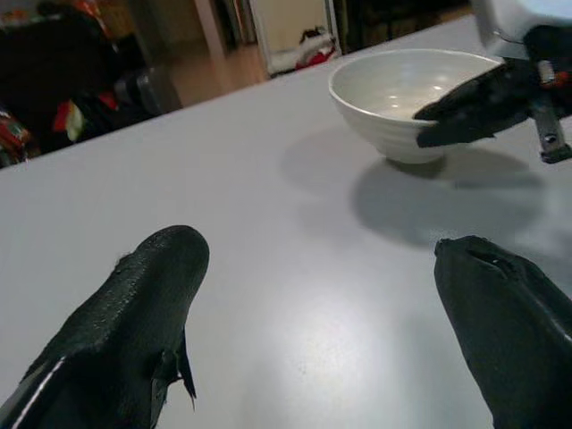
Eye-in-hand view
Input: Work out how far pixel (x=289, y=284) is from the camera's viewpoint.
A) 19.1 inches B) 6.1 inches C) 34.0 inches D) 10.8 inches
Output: D) 10.8 inches
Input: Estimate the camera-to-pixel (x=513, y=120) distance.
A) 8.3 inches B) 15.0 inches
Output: A) 8.3 inches
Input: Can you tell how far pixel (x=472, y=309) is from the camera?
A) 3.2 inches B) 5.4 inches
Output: A) 3.2 inches
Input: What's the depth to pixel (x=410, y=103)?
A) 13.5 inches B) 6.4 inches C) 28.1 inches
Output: A) 13.5 inches
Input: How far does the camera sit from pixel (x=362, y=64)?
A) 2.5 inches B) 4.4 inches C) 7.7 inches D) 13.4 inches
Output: D) 13.4 inches
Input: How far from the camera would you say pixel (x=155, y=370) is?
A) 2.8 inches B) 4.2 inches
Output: A) 2.8 inches
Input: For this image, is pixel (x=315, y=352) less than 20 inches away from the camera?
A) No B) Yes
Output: B) Yes
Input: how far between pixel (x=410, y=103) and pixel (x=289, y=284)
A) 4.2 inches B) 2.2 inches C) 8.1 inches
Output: C) 8.1 inches
